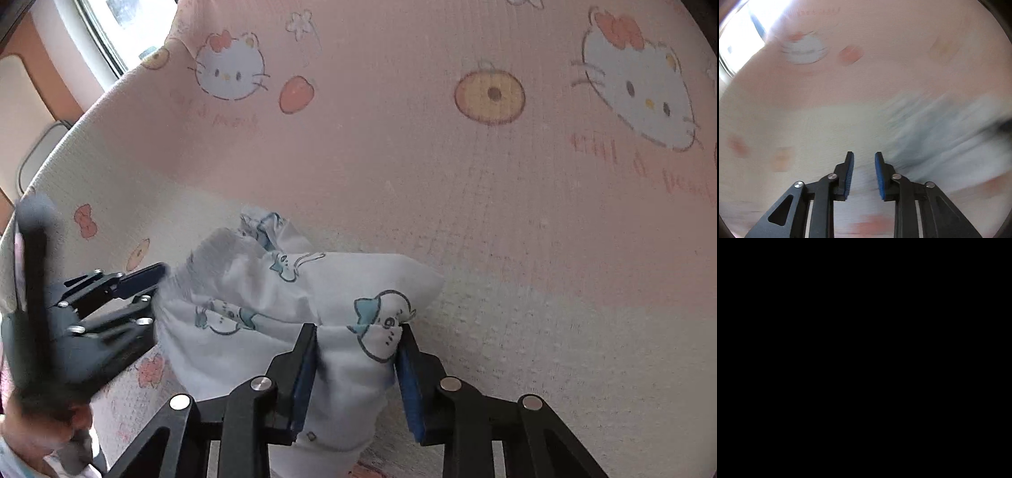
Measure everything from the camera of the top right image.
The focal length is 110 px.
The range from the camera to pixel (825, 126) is 8.2 in.
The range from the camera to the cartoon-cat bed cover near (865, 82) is 9.6 in.
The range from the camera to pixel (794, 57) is 11.7 in.
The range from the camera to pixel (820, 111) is 9.3 in.
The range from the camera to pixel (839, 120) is 8.1 in.
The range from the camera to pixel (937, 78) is 7.7 in.
